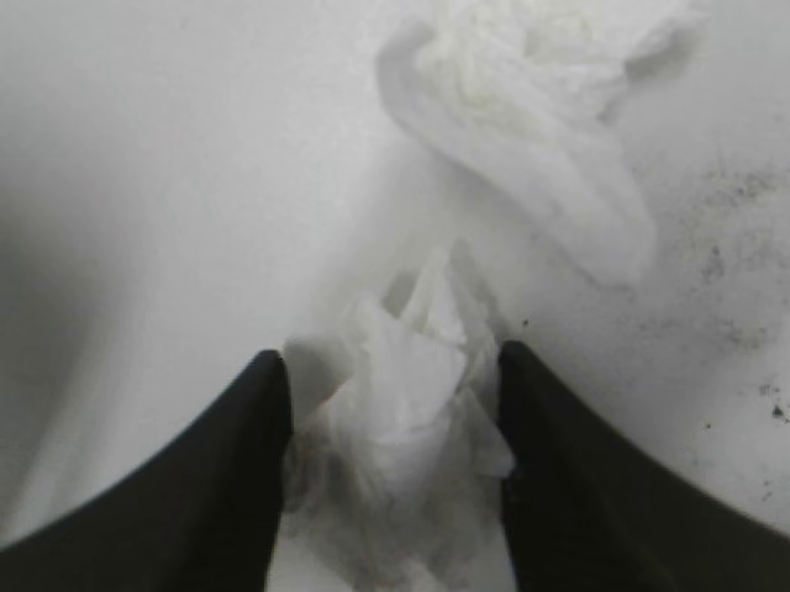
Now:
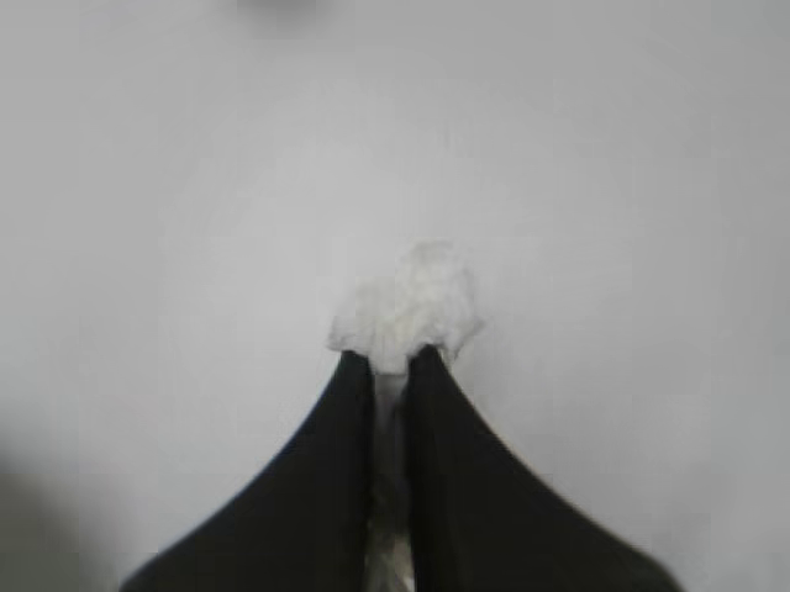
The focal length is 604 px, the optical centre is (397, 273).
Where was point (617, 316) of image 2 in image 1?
out of view
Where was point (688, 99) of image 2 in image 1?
out of view
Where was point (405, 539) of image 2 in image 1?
moved
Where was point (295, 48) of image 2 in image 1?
out of view
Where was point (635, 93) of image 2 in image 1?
out of view
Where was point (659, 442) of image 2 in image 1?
out of view
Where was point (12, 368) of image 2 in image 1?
out of view
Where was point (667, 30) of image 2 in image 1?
out of view
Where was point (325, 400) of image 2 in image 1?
on the gripper
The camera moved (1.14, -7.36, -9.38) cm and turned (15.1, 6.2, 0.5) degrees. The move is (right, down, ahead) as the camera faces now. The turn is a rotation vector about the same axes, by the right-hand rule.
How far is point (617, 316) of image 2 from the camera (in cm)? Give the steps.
Match in image 1: out of view, so can't triangulate
Depth by eye ≈ 20.6 cm
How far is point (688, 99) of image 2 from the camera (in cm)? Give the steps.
Match in image 1: out of view, so can't triangulate
Depth by eye ≈ 20.1 cm
